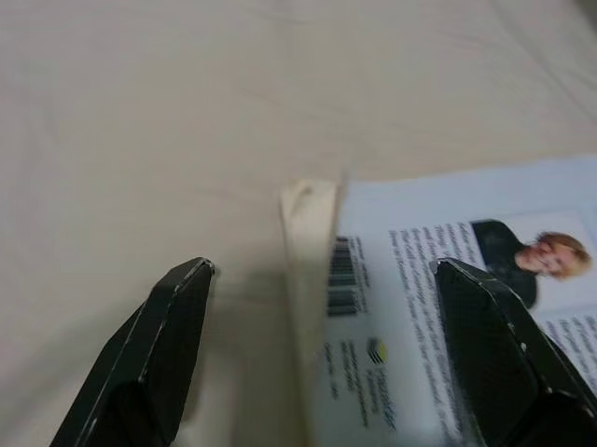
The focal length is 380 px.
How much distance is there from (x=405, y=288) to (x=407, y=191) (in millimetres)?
36

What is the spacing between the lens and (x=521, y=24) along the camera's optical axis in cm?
18.5

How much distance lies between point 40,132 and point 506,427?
0.594 ft

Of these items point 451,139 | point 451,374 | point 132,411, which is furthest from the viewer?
point 451,139

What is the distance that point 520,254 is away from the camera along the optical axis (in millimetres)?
117

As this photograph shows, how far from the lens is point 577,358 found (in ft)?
0.34

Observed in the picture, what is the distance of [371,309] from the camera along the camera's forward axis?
108mm

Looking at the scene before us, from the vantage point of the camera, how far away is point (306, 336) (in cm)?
10.8

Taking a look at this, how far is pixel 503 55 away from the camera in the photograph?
17.6 centimetres

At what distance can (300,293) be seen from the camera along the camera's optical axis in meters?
0.12

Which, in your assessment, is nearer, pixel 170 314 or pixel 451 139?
pixel 170 314

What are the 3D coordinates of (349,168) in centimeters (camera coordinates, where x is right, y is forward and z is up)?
(1.9, 14.4, 2.1)

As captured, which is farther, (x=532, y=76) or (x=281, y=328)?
(x=532, y=76)

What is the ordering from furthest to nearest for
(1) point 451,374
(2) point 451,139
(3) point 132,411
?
(2) point 451,139 → (1) point 451,374 → (3) point 132,411

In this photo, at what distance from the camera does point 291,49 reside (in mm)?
175

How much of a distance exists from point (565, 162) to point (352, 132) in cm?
7.9

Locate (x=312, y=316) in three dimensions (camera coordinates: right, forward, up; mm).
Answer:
(4, 110, -27)

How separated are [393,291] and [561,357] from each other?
47 mm

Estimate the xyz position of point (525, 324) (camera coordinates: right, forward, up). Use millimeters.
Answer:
(44, 74, -20)

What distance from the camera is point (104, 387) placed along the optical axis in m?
0.06

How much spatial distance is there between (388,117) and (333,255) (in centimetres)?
7.2

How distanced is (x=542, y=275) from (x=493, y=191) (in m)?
0.03
